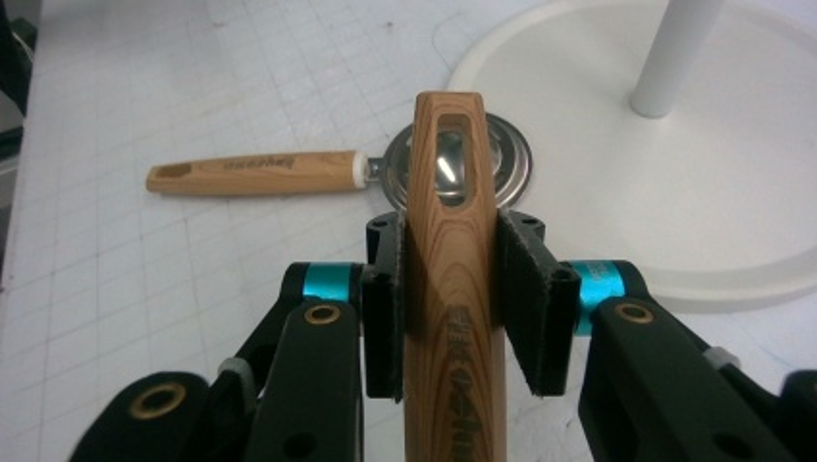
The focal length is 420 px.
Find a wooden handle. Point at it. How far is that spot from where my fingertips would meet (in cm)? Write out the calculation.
Where the fingertips would meet: at (442, 254), depth ≈ 11.2 cm
Wooden handle: at (305, 172), depth ≈ 20.6 cm
Ahead = object depth - fingertip depth = 20.6 - 11.2 = 9.4 cm
Right of the fingertips ≈ -6.0 cm
Down from the fingertips ≈ -3.5 cm
Total distance = sqrt(ahead^2 + right^2 + down^2) = sqrt(9.4^2 + (-6.0)^2 + (-3.5)^2) = 11.7 cm
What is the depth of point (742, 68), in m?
0.214
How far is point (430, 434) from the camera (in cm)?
8.2
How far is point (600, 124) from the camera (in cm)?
20.7
